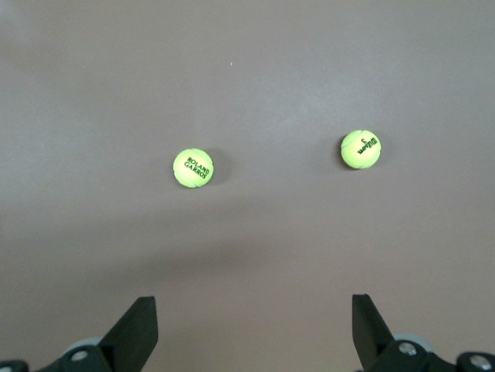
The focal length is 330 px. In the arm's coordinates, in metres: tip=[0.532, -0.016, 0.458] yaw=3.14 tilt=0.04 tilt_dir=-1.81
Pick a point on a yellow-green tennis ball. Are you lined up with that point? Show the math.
Yellow-green tennis ball: pixel (193, 165)
Going straight down, the gripper lands at: (266, 192)
Error right in the image: about -0.119 m
Error up in the image: about 0.056 m
Image right, in the arm's axes = (cos(yaw), sin(yaw)) = (cos(3.14), sin(3.14)) = (-1.000, 0.002)
Image up, in the arm's axes = (-sin(yaw), cos(yaw)) = (-0.002, -1.000)
Move = error right * image right + error up * image up = -0.119 * (-1.000, 0.002) + 0.056 * (-0.002, -1.000) = (0.119, -0.056) m
Target = tip + move = (0.532, -0.016) + (0.119, -0.056) = (0.651, -0.072) m
Length of the move = sqrt(0.119^2 + (-0.056)^2) = 0.132 m
Lined up (within 0.02 m)? 0.132 >= 0.02, so no
